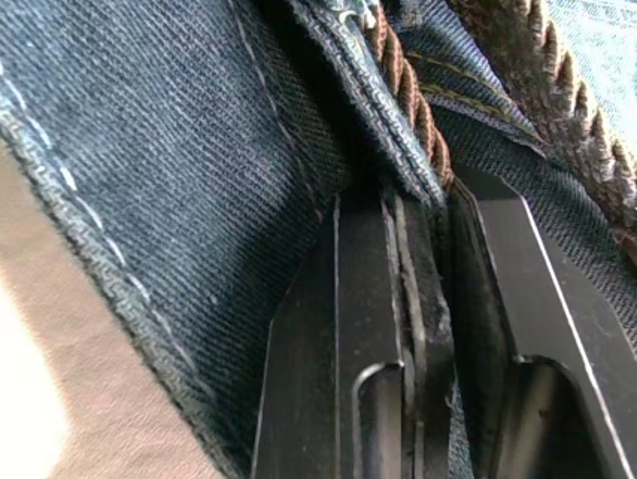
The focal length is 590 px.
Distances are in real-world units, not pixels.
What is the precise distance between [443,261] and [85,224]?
0.05 m

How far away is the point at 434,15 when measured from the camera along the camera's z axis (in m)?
0.10

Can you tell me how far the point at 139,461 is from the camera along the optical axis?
84 millimetres

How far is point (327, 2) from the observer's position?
0.249 ft

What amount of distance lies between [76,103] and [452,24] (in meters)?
0.07

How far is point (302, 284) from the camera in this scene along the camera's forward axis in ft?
0.23

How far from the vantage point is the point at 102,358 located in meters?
0.09

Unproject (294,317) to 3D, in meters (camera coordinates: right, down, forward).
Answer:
(-0.003, 0.008, 0.065)

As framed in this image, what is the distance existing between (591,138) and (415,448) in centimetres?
5.5

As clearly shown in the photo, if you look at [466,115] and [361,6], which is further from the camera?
[466,115]

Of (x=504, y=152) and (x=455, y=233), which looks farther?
(x=504, y=152)

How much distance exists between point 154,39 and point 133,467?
0.06m

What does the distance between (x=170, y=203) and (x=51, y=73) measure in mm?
22

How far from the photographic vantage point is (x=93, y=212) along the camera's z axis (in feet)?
0.25

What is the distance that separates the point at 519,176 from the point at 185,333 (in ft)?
0.22

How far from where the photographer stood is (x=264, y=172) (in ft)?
0.29

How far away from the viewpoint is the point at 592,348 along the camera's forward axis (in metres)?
0.06

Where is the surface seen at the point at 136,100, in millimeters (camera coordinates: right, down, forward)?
(-25, -19, 81)

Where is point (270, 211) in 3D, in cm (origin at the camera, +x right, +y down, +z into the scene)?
(-0.7, -0.4, 8.9)

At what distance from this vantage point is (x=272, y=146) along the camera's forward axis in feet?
0.30

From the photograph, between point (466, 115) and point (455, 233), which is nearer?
point (455, 233)
